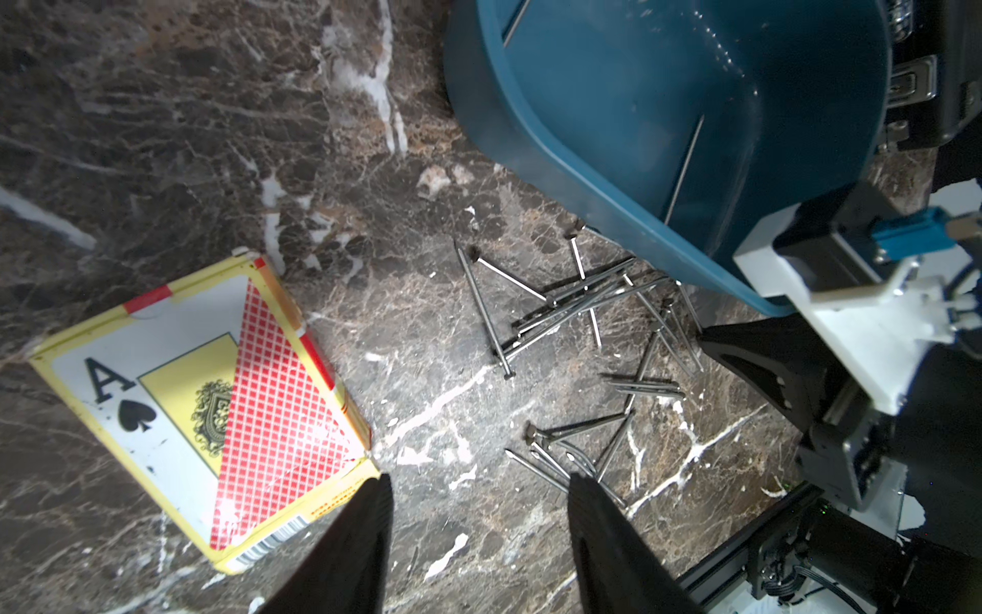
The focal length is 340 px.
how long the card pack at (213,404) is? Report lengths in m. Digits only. 0.102
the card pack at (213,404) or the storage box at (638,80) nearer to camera card pack
